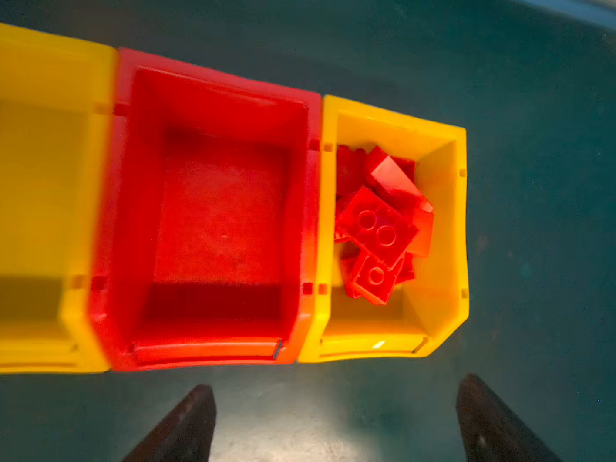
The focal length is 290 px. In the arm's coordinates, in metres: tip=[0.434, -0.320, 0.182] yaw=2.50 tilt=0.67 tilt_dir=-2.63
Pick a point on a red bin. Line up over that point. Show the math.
Red bin: at (203, 279)
Where the gripper would land: (271, 317)
Error right in the image ≈ -0.052 m
Error up in the image ≈ 0.028 m
Image right, in the arm's axes = (cos(yaw), sin(yaw)) = (cos(2.50), sin(2.50)) = (-0.801, 0.598)
Image up, in the arm's axes = (-sin(yaw), cos(yaw)) = (-0.598, -0.801)
Move = error right * image right + error up * image up = -0.052 * (-0.801, 0.598) + 0.028 * (-0.598, -0.801) = (0.025, -0.054) m
New position = tip + move = (0.434, -0.320) + (0.025, -0.054) = (0.459, -0.374) m
Distance to move = sqrt(0.025^2 + (-0.054)^2) = 0.060 m
Already lined up (within 0.02 m)? 0.060 >= 0.02, so no
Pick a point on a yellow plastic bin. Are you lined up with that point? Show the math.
Yellow plastic bin: at (14, 87)
Where the gripper would land: (271, 317)
Error right in the image ≈ -0.169 m
Error up in the image ≈ 0.146 m
Image right, in the arm's axes = (cos(yaw), sin(yaw)) = (cos(2.50), sin(2.50)) = (-0.801, 0.598)
Image up, in the arm's axes = (-sin(yaw), cos(yaw)) = (-0.598, -0.801)
Move = error right * image right + error up * image up = -0.169 * (-0.801, 0.598) + 0.146 * (-0.598, -0.801) = (0.048, -0.218) m
New position = tip + move = (0.434, -0.320) + (0.048, -0.218) = (0.482, -0.538) m
Distance to move = sqrt(0.048^2 + (-0.218)^2) = 0.223 m
Lined up (within 0.02 m)? 0.223 >= 0.02, so no
